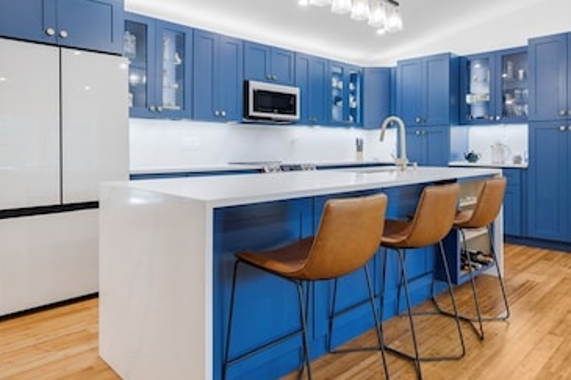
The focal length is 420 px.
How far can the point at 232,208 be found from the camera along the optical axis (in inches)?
70.4

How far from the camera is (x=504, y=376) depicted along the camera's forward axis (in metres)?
2.00

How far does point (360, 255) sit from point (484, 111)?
14.2ft

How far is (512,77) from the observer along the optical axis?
479cm

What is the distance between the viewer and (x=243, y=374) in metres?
1.93

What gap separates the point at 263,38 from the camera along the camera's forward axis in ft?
16.7

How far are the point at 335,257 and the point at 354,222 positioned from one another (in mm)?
146

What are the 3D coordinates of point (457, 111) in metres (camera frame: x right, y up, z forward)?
(2.31, 1.05, 5.26)

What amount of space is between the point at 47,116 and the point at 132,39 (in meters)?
1.30

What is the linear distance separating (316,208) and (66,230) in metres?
1.90

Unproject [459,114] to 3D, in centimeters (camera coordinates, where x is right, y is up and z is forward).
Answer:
(234, 101, 528)

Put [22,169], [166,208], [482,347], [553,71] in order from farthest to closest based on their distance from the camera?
[553,71], [22,169], [482,347], [166,208]

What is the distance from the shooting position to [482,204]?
247 centimetres

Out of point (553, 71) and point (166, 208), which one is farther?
point (553, 71)

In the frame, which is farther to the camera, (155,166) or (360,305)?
(155,166)

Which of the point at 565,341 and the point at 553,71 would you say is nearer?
the point at 565,341

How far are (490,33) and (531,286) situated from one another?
11.6 ft

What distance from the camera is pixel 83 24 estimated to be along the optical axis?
9.87 feet

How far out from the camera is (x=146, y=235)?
1.83 meters

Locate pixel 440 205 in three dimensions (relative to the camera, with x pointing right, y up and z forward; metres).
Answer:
(0.77, -0.07, 2.01)

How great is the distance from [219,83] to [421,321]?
305cm

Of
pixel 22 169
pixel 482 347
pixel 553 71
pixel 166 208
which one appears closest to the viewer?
pixel 166 208

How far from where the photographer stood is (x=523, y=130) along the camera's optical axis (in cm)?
495
